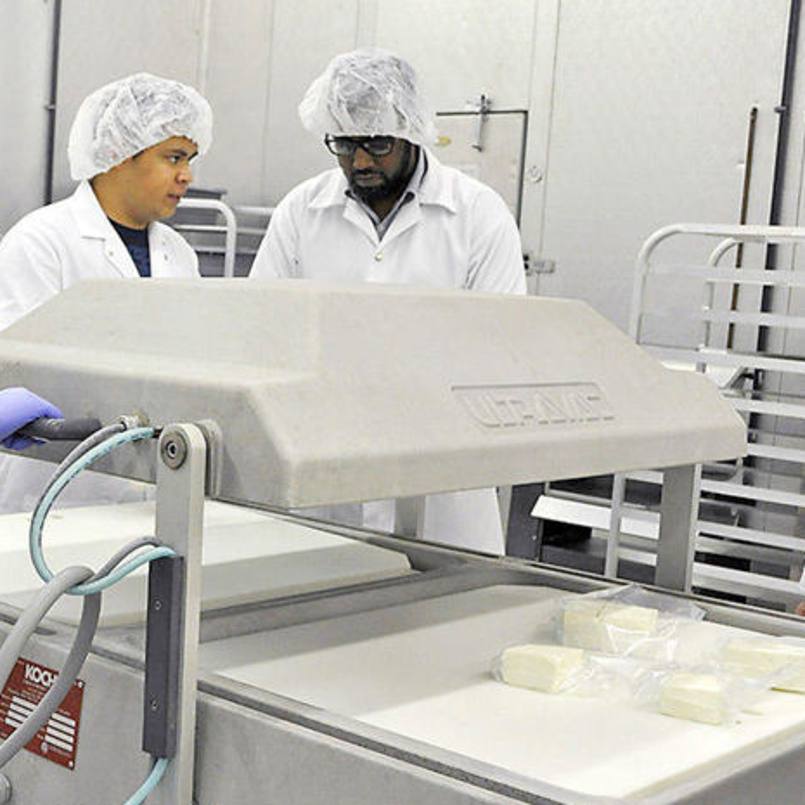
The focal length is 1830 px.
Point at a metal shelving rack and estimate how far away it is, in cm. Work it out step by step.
Pixel: (764, 383)
Edges: (695, 584), (792, 227)
Size in pixels = √((792 - 695)² + (584 - 227)²) = 370 px
Actual size ≈ 89.3 cm
Distance from the camera = focal length × actual size / size in pixels = 1830 × 89.3 / 370 = 441.7 cm
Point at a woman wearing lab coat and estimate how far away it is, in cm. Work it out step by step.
Pixel: (96, 243)
Edges: (2, 513), (154, 77)
Size in pixels = √((154 - 2)² + (513 - 77)²) = 462 px
Actual size ≈ 82.9 cm
Distance from the camera = focal length × actual size / size in pixels = 1830 × 82.9 / 462 = 328.4 cm
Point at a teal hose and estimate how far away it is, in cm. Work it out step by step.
Pixel: (57, 490)
Edges: (70, 592), (115, 435)
Size in pixels = √((115 - 70)² + (592 - 435)²) = 163 px
Actual size ≈ 15.9 cm
Distance from the camera = focal length × actual size / size in pixels = 1830 × 15.9 / 163 = 178.5 cm
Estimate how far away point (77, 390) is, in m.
1.95
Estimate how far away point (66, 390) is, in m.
1.97
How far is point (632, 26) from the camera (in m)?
5.09
